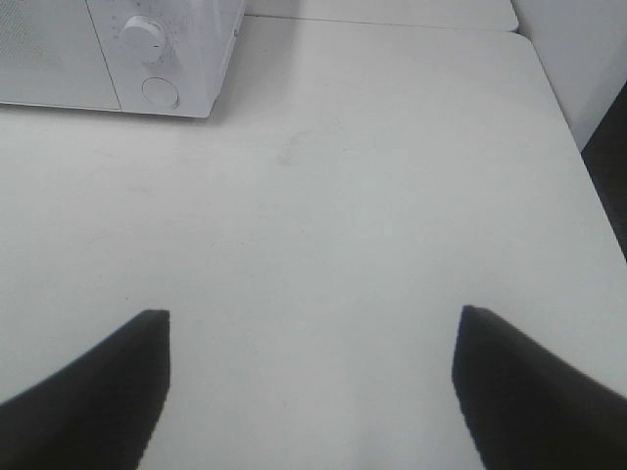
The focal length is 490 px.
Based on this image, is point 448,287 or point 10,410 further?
point 448,287

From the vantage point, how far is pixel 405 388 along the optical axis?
357mm

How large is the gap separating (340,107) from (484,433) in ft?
1.612

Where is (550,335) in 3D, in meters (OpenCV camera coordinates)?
(0.187, 0.095, 0.389)

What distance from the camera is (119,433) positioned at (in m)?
0.090

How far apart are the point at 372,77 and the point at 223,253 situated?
1.012 feet

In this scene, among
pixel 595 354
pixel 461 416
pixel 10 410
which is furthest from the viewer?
pixel 595 354

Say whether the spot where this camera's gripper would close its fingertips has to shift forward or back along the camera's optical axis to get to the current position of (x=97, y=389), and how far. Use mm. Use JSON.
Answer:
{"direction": "back", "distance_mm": 38}

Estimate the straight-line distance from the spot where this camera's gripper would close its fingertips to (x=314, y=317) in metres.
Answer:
0.276

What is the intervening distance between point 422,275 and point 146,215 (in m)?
0.255

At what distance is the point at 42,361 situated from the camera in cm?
36.3

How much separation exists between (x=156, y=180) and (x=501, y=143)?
36.5cm

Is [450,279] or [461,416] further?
[450,279]

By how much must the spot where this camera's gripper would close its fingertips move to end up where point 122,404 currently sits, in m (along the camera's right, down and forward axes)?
(-0.036, 0.004, -0.028)

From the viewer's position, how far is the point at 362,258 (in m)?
0.429

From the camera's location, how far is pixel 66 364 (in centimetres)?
36.3

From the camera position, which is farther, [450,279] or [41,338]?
[450,279]

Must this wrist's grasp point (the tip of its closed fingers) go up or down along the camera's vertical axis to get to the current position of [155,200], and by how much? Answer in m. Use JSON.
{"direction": "up", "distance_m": 0.046}

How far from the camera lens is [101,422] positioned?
0.274ft

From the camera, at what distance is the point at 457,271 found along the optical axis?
42.4 centimetres

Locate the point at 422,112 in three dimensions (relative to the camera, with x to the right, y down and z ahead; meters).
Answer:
(0.126, -0.119, 0.565)

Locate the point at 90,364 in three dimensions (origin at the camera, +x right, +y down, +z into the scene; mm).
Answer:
(-40, 27, 89)

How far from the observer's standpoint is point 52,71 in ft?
1.599

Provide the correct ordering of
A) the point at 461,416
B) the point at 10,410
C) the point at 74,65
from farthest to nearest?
1. the point at 74,65
2. the point at 461,416
3. the point at 10,410

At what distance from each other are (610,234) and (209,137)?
406mm

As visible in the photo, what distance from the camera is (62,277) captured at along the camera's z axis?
0.409 meters

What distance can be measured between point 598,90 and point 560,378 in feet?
1.701
